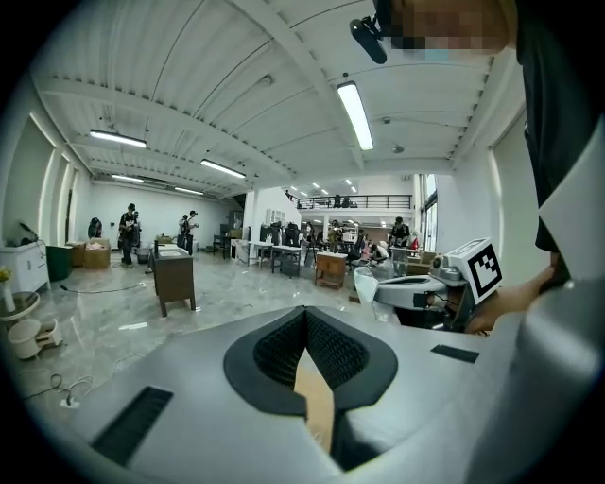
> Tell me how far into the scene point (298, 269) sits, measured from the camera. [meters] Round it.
4.01 meters
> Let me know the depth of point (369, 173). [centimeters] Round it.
295 centimeters
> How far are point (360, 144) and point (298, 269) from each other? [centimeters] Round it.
334 centimeters
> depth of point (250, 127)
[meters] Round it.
2.07 meters
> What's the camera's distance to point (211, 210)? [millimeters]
5668 millimeters
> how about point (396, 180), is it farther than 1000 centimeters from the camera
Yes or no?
no
